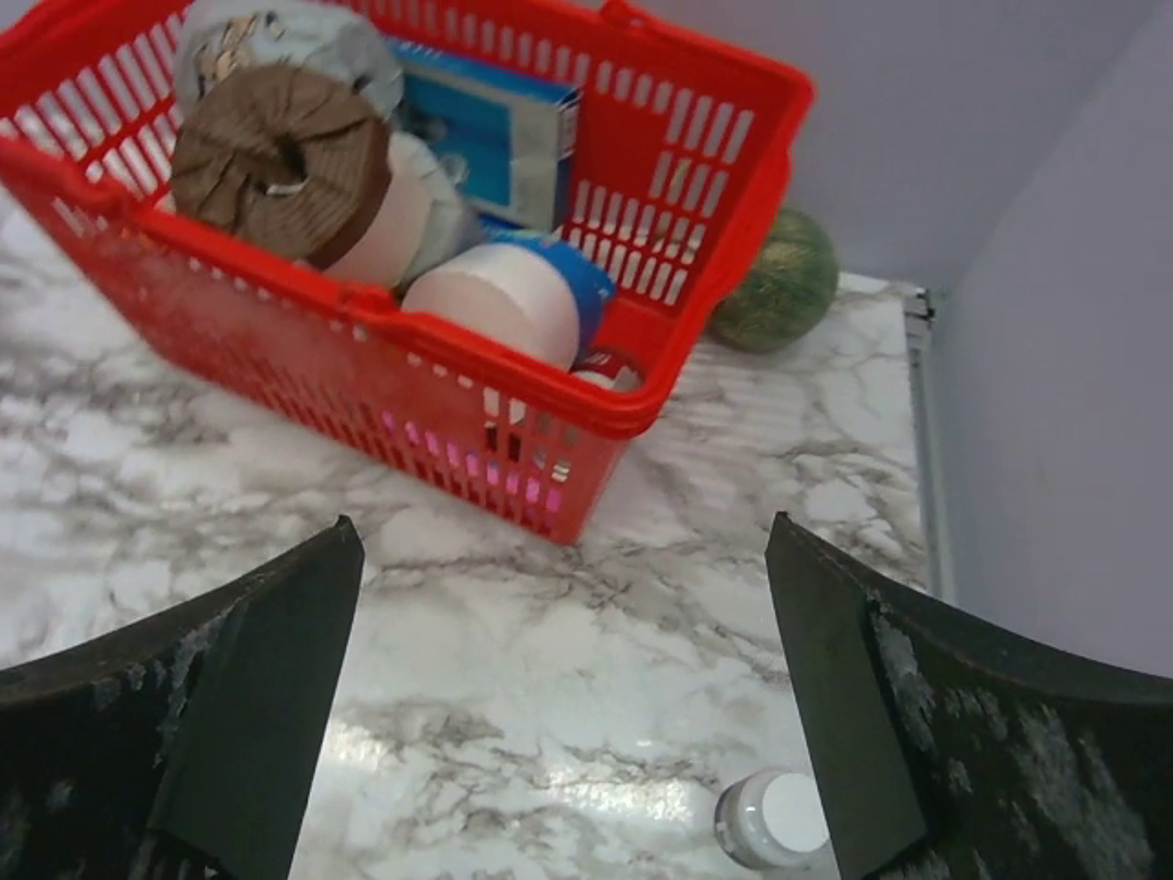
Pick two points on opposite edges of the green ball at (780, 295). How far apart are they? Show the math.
True size ≈ 11.8 cm
Edge pixels: (744, 351), (823, 230)
Apparent size = √((823 - 744)² + (351 - 230)²) = 145 px
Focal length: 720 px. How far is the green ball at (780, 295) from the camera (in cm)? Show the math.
Distance = focal length × true size / apparent size = 720 × 11.8 / 145 = 58.6 cm
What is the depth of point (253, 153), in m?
0.372
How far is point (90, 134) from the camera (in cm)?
51.3
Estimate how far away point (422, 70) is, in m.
0.544
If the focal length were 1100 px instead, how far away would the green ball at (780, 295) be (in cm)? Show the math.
Distance = focal length × true size / apparent size = 1100 × 11.8 / 145 = 89.5 cm
